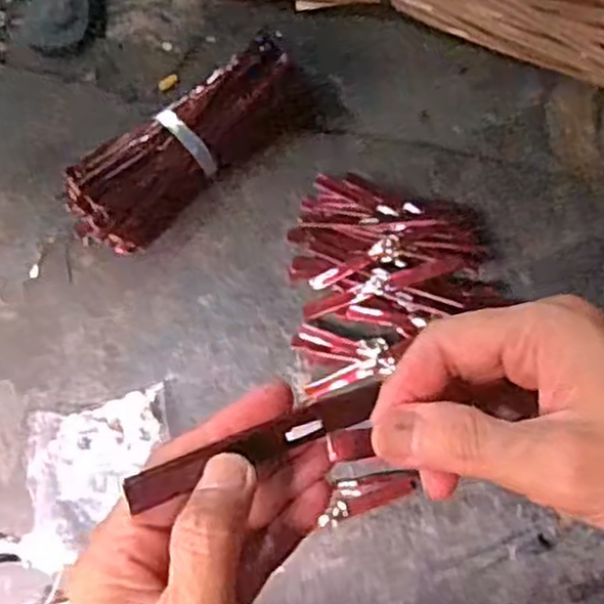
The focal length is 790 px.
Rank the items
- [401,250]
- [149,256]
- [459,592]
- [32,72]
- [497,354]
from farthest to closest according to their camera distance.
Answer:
[32,72]
[149,256]
[401,250]
[459,592]
[497,354]

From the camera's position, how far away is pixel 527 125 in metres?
0.764

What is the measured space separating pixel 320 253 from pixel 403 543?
0.258m

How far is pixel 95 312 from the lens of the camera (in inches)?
29.32

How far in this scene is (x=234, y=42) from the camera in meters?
0.859

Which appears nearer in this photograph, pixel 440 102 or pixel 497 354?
pixel 497 354

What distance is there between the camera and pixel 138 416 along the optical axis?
0.684 meters

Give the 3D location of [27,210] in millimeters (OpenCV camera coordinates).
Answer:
(-268, -90, 799)

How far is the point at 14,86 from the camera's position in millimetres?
862

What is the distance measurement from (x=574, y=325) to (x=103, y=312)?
56.2 cm

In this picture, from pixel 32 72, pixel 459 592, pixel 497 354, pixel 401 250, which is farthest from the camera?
pixel 32 72

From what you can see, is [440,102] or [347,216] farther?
[440,102]

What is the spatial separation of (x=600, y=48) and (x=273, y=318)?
1.406ft

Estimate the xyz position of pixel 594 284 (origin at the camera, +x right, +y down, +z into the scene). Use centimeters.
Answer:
(25.9, -1.6, 68.9)

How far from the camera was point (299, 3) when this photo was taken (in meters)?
0.859

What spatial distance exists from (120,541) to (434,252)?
46.9 cm

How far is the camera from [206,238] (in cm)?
75.7

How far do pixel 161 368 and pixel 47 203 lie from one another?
21.9cm

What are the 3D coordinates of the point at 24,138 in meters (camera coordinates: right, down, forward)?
(-0.282, -0.167, 0.832)

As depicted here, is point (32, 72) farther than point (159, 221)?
Yes

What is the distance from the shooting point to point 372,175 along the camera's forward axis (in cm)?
75.7

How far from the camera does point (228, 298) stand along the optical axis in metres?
0.734

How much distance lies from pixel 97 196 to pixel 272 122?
0.181 metres
